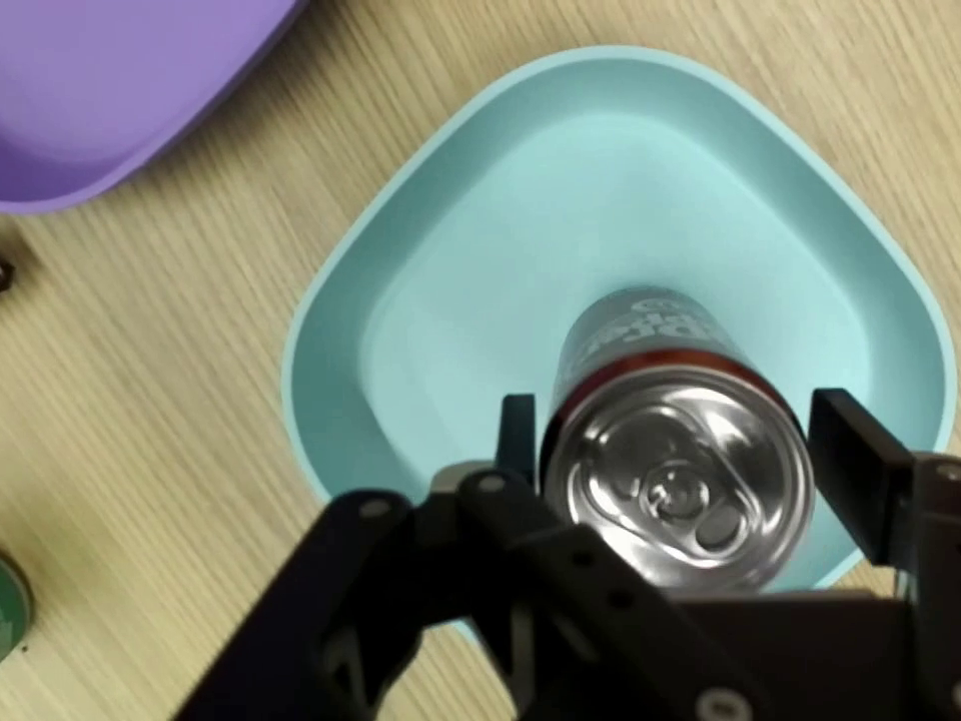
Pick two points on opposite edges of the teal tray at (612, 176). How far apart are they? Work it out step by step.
True span ≈ 17.3 cm
Edge pixels: (306, 292), (889, 236)
Span in pixels = √((889 - 306)² + (292 - 236)²) = 586 px
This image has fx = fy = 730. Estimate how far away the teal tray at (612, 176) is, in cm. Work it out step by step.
Depth = focal length · true span / span in pixels = 730 · 17.3 / 586 = 21.6 cm
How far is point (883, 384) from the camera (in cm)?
24.1
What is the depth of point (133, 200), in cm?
25.6
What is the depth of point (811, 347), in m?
0.24
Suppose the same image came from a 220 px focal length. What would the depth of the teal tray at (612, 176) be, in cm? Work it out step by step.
Depth = focal length · true span / span in pixels = 220 · 17.3 / 586 = 6.5 cm
